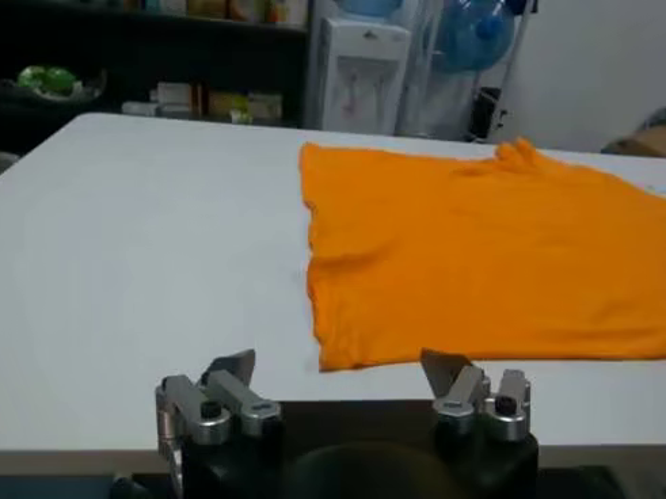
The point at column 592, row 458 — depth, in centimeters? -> approximately 28.9 centimeters
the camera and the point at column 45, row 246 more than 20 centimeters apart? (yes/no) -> yes
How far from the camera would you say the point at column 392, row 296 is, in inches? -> approximately 15.3 inches
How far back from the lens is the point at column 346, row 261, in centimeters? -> approximately 41.6 centimeters
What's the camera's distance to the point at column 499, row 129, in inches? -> approximately 87.8 inches
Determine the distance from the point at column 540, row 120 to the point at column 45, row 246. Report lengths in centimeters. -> approximately 232.5 centimeters
